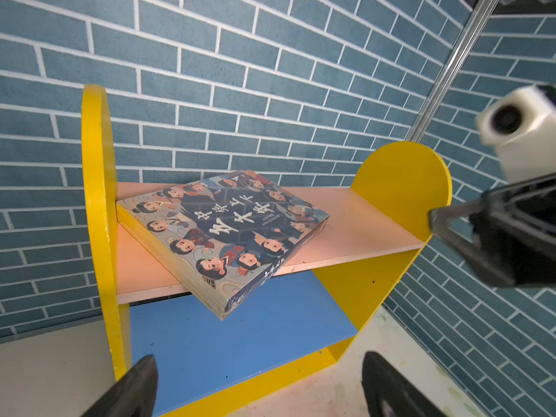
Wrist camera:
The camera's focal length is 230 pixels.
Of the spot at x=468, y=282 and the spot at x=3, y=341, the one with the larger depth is the spot at x=468, y=282.
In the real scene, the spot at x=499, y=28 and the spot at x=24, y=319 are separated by 132.7 centimeters, point to point.
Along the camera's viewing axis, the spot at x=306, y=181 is 70.8 centimeters out.
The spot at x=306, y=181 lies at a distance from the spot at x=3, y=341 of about 81.1 centimeters.
